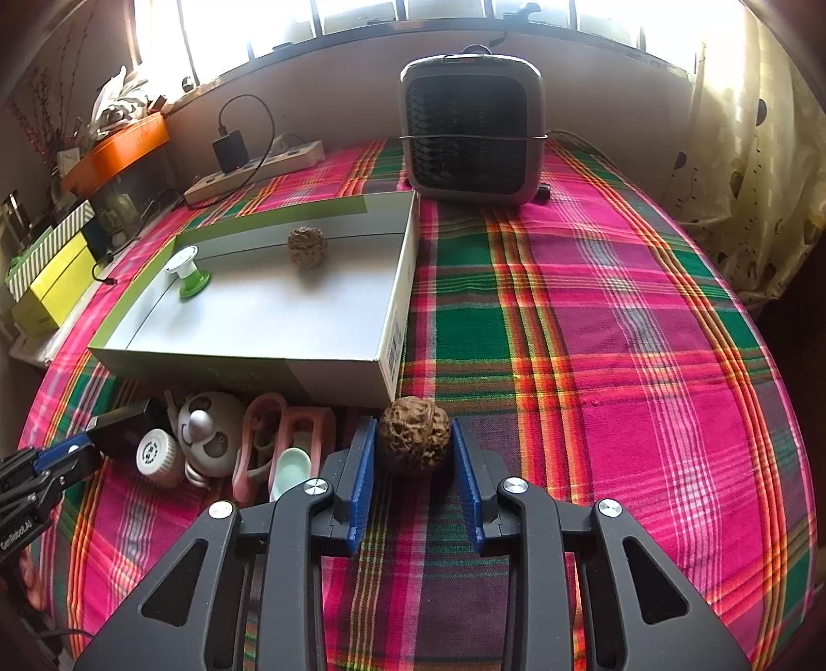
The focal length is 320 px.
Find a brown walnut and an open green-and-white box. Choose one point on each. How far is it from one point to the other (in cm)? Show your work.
Brown walnut: at (414, 435), depth: about 10.7 cm
Open green-and-white box: at (331, 364), depth: about 11.5 cm
Difference in the image plane: about 3.9 cm
Depth difference = 11.5 - 10.7 = 0.8 cm
Total distance = sqrt(difference in the image plane^2 + depth difference^2) = sqrt(3.9^2 + 0.8^2) = 4.0 cm
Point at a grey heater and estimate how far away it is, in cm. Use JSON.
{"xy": [473, 132], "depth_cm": 19.7}
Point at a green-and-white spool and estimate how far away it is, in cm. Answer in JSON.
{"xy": [187, 272], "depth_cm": 20.9}
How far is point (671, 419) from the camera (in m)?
0.113
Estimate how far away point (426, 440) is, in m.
0.107
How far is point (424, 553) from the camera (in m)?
0.099
